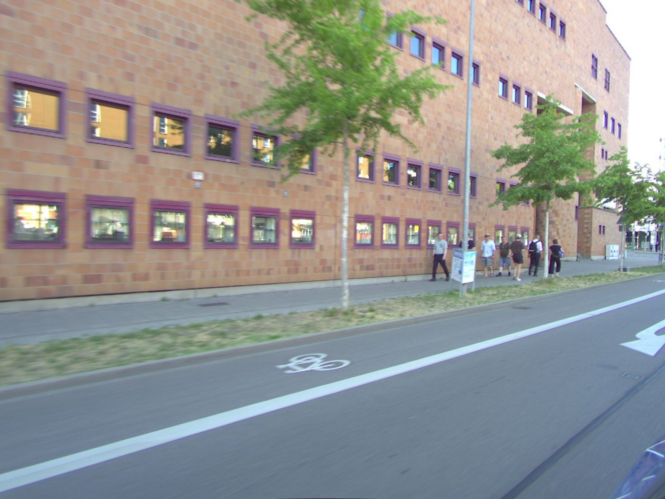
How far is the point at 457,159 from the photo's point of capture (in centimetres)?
1592

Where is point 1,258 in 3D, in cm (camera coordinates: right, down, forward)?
(-582, 15, 720)

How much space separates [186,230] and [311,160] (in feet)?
13.3

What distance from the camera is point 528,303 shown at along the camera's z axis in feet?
36.3

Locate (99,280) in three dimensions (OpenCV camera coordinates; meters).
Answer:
(-4.67, 0.59, 8.21)

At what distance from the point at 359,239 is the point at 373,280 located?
4.37 feet

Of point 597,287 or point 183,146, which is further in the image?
point 597,287

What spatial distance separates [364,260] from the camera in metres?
12.9

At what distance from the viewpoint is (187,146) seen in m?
9.25

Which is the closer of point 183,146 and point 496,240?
point 183,146

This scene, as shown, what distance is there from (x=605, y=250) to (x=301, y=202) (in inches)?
1452

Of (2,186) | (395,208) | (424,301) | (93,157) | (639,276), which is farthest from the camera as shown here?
(639,276)

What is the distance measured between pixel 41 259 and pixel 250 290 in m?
4.41

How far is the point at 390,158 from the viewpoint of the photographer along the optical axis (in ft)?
44.9

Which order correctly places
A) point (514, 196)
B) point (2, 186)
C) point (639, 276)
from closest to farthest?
point (2, 186)
point (514, 196)
point (639, 276)

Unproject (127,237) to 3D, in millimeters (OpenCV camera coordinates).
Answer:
(-4233, -247, 8472)

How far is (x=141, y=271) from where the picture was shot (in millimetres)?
8689

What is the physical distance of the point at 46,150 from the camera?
7526mm

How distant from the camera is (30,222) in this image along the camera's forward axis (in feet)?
25.2

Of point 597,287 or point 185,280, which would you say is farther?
point 597,287

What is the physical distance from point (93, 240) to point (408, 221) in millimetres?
9595

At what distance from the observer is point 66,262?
25.6 feet

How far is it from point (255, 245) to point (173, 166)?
266cm
